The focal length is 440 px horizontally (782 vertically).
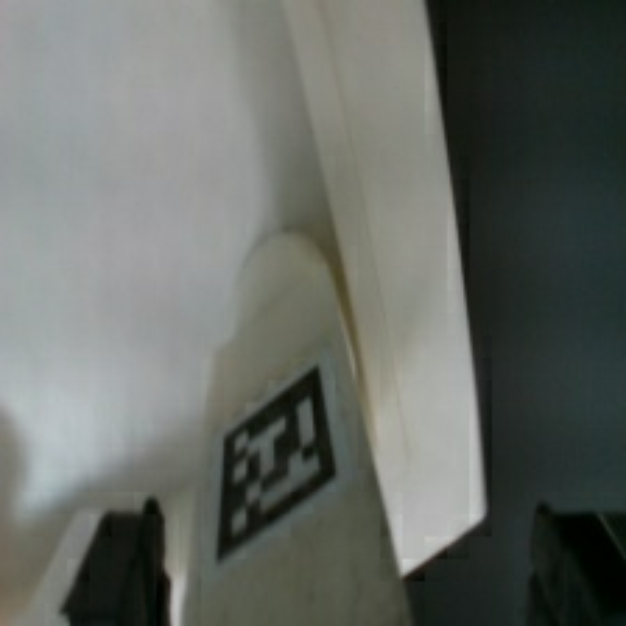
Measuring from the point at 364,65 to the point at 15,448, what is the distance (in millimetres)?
123

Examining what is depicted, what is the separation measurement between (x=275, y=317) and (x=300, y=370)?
0.020 metres

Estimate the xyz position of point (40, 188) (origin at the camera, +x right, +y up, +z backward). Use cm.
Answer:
(-7.4, 1.8, -11.9)

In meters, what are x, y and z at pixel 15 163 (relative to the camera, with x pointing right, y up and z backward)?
(-0.080, 0.021, -0.116)

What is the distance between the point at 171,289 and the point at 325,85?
0.200 feet

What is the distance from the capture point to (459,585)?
0.177 meters

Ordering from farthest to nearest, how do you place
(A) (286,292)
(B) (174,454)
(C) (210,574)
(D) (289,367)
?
1. (B) (174,454)
2. (A) (286,292)
3. (D) (289,367)
4. (C) (210,574)

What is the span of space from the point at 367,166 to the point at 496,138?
0.055 m

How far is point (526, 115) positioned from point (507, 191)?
0.014 m

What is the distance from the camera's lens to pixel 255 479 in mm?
76

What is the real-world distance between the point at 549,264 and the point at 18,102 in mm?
159

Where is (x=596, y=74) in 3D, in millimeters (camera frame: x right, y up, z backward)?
(85, 40, -135)

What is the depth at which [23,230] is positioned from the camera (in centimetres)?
12.1

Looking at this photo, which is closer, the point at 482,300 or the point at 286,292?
the point at 286,292

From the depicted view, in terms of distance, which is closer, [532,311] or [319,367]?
[319,367]

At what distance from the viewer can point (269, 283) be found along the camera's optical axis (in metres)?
0.117

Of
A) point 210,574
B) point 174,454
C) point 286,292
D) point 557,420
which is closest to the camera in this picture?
point 210,574

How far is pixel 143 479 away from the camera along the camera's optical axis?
144 millimetres

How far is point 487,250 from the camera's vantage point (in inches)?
5.64

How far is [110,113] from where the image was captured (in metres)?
0.117

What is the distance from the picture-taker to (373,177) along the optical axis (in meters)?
0.103

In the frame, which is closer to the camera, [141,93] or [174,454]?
[141,93]

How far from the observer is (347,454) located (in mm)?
70
